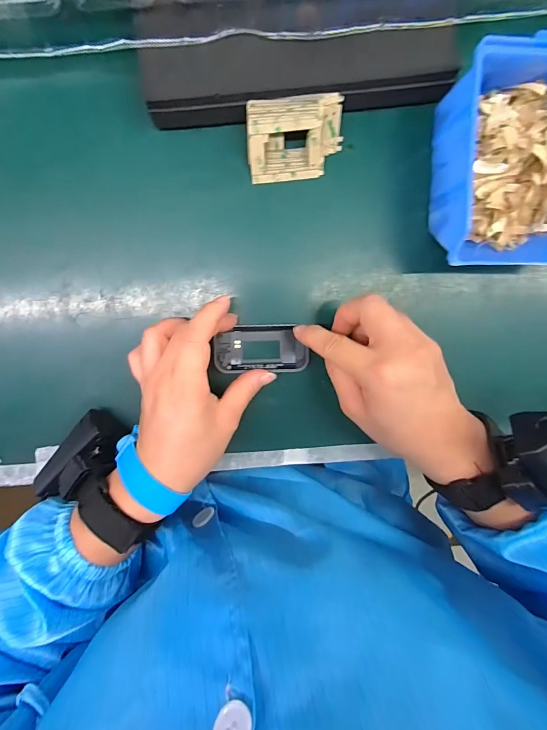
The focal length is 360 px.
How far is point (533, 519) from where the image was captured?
0.244m

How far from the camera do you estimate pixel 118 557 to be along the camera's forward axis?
0.852 ft

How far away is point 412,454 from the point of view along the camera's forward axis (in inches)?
9.94

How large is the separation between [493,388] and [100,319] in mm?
344

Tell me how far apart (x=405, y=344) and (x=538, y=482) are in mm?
106

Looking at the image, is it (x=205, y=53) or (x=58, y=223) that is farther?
(x=58, y=223)

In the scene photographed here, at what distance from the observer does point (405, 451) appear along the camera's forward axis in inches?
9.99

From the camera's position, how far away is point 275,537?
25.4cm

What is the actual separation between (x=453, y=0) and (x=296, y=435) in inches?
12.75

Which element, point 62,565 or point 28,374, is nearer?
point 62,565

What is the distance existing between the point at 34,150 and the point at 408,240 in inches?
11.72

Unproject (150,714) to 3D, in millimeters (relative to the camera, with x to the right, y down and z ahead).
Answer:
(-53, 149, 161)

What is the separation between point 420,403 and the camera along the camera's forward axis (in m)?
0.229

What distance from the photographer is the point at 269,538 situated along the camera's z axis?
0.831 feet

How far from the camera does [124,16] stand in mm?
223

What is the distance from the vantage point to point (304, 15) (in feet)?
0.765

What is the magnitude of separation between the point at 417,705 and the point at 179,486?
0.538 ft

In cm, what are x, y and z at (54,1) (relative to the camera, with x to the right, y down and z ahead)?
(-13.8, -22.9, 21.4)

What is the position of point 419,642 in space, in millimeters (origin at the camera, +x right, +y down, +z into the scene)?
(73, 138, 191)

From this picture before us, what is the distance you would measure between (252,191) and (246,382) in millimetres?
150
